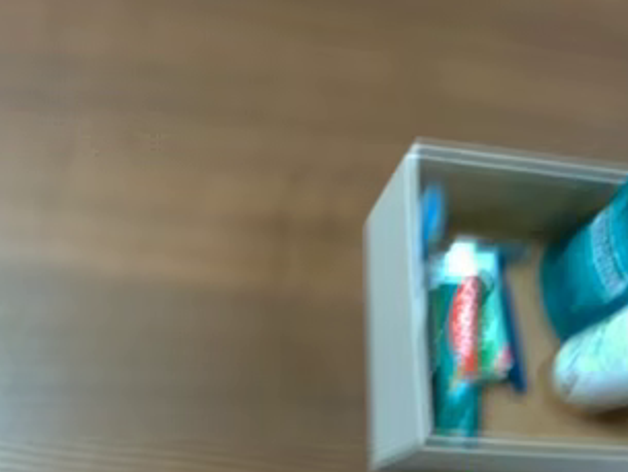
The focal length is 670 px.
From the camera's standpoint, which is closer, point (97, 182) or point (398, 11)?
point (97, 182)

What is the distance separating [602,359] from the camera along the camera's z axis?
0.424 meters

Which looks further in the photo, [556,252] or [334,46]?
[334,46]

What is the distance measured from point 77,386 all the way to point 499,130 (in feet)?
1.269

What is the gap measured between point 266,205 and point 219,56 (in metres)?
0.140

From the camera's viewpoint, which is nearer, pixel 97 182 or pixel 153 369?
pixel 153 369

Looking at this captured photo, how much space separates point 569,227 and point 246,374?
0.263 meters

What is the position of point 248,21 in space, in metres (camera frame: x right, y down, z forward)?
(-0.056, -0.179, 0.574)

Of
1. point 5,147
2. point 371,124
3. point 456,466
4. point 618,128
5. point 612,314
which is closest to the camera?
point 456,466

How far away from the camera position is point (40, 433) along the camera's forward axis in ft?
1.303

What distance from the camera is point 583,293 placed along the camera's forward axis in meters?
0.452

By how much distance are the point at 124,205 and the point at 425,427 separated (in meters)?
0.261

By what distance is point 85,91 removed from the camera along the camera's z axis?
0.514 meters

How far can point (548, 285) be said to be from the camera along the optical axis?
19.28 inches

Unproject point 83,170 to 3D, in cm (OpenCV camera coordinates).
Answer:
(-16.7, -4.7, 48.4)

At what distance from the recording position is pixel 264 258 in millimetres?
478

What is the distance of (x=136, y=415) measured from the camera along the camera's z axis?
41.3 cm

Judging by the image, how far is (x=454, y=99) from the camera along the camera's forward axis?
0.575 metres

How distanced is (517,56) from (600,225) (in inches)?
8.79

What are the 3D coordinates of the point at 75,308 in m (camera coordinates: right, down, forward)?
(-0.158, 0.048, 0.437)

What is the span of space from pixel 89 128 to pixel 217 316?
0.175 metres

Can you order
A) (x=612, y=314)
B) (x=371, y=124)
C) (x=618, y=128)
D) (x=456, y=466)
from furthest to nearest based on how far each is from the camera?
(x=618, y=128), (x=371, y=124), (x=612, y=314), (x=456, y=466)

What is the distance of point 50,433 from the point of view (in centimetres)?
39.8
